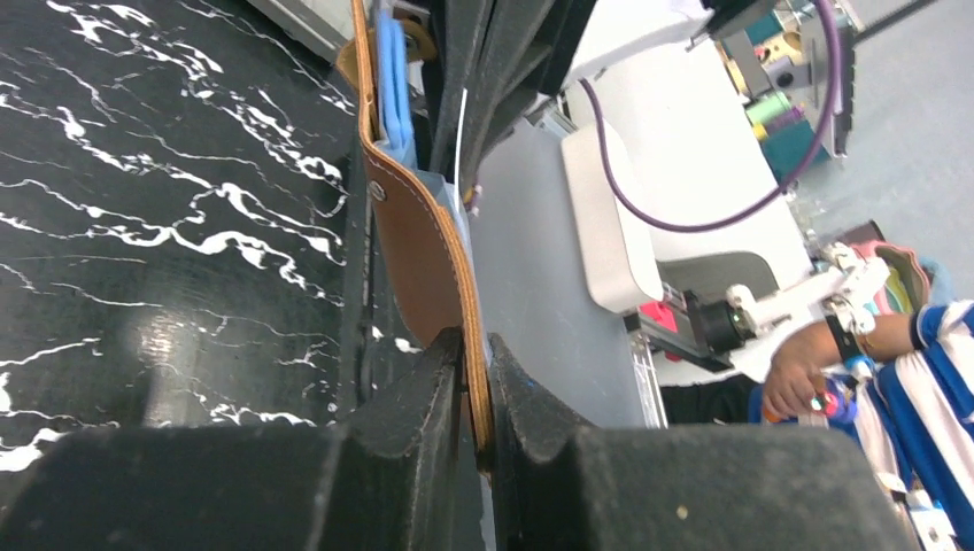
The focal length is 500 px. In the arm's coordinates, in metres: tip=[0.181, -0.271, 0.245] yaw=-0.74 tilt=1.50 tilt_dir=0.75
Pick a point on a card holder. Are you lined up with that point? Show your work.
Card holder: pixel (424, 241)
Going straight down, the gripper lands at: (171, 464)
Gap right in the image ≈ -0.025 m, after correcting for the viewing angle (in raw pixels, the point is right of the landing spot)
Gap up in the image ≈ 0.020 m
Image right, in the arm's axes = (cos(yaw), sin(yaw)) = (cos(-0.74), sin(-0.74)) = (0.738, -0.674)
Image up, in the arm's axes = (-sin(yaw), cos(yaw)) = (0.674, 0.738)
Move = gap right · image right + gap up · image up = -0.025 · (0.738, -0.674) + 0.020 · (0.674, 0.738) = (-0.005, 0.032) m
Target = tip + move = (0.181, -0.271) + (-0.005, 0.032) = (0.176, -0.239) m
Length of the move = √((-0.005)² + 0.032²) = 0.032 m
Lined up (within 0.02 m)? 0.032 ≥ 0.02, so no
